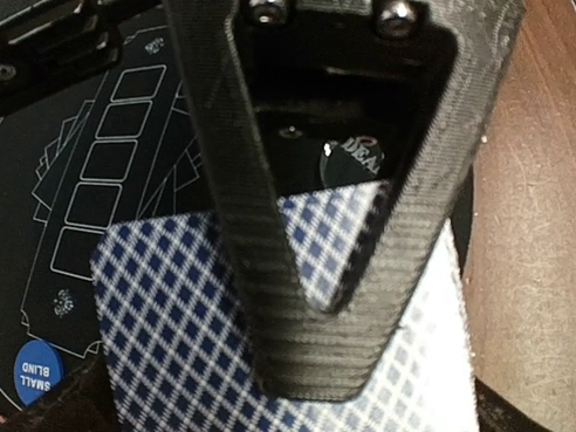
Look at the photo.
end effector tip to the single blue-and-white chequered-back playing card @ column 176, row 362 distance (cm) ... 4
